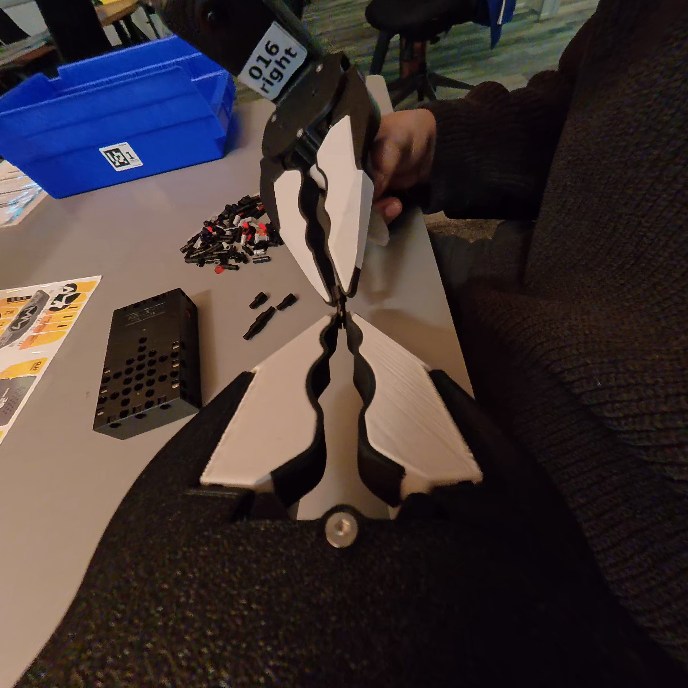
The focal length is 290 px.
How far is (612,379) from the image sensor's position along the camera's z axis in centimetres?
12.6

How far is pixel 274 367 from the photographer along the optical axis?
9.7 cm

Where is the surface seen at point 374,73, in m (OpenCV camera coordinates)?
(0.222, -2.011, 2.162)

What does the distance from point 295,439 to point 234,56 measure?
221 millimetres

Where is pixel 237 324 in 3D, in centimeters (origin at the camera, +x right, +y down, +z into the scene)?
(-8.9, -1.6, 23.9)

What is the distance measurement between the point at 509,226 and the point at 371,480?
0.986ft

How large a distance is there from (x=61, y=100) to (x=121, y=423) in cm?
41.1

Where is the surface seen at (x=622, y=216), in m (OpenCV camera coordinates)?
(0.139, -0.064, 0.146)

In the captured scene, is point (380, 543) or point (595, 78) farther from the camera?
point (595, 78)

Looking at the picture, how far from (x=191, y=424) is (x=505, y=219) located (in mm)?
328

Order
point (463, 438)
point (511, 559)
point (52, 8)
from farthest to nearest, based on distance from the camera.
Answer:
1. point (52, 8)
2. point (463, 438)
3. point (511, 559)

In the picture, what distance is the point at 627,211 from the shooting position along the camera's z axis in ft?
0.472

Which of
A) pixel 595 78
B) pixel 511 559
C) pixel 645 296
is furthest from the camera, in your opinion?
pixel 595 78

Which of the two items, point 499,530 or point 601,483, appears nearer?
point 499,530

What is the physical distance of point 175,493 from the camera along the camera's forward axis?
6.1cm

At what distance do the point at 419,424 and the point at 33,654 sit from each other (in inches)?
8.84

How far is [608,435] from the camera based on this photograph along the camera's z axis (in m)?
0.142

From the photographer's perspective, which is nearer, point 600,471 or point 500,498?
point 500,498

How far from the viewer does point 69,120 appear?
354mm

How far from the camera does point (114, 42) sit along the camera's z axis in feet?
10.086

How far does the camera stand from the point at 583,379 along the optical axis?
136 mm

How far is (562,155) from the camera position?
18.4 centimetres

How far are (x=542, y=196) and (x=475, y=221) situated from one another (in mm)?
70
